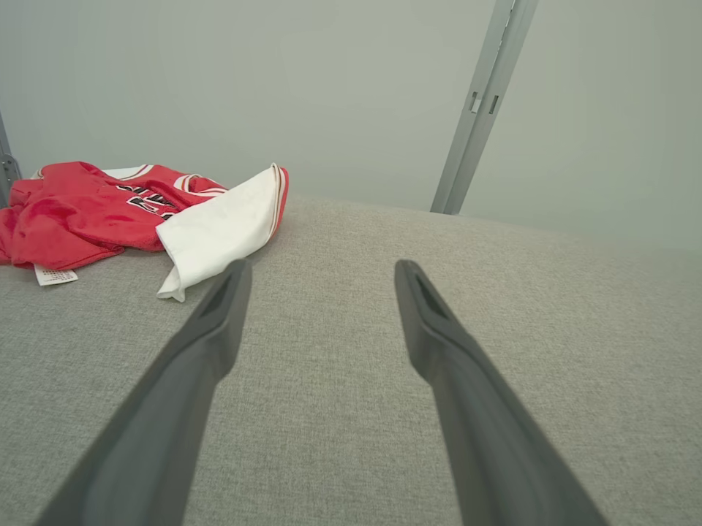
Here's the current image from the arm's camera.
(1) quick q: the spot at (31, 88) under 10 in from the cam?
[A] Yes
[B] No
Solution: B
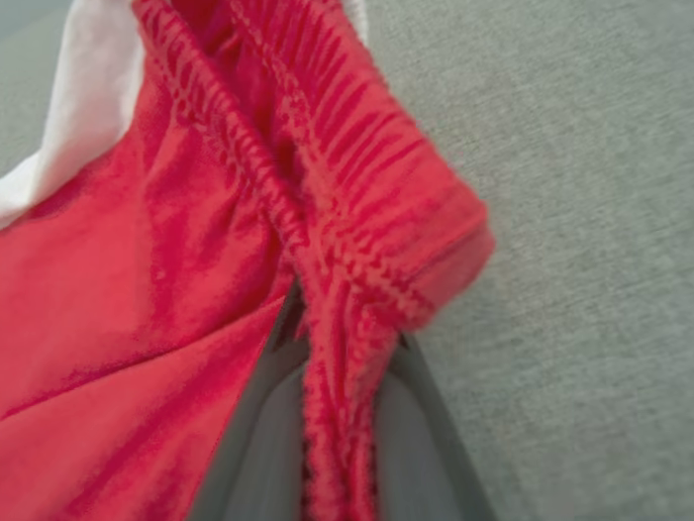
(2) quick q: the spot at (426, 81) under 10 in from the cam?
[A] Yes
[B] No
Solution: A
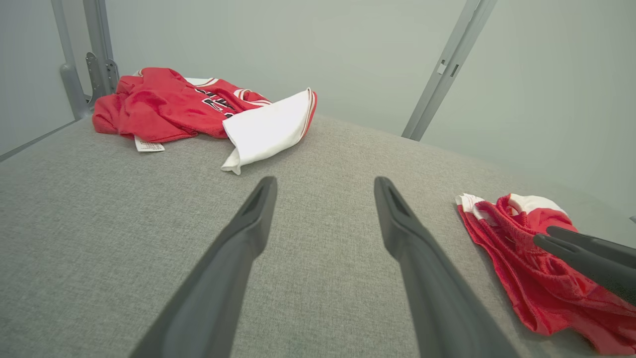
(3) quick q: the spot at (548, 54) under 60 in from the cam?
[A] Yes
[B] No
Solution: A
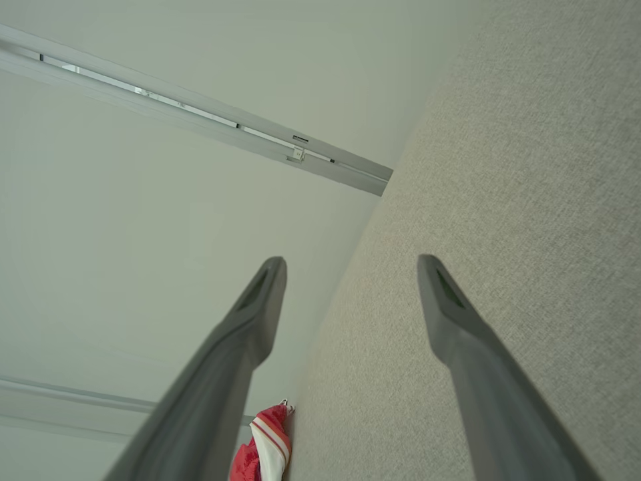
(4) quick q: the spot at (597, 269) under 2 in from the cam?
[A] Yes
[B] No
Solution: B
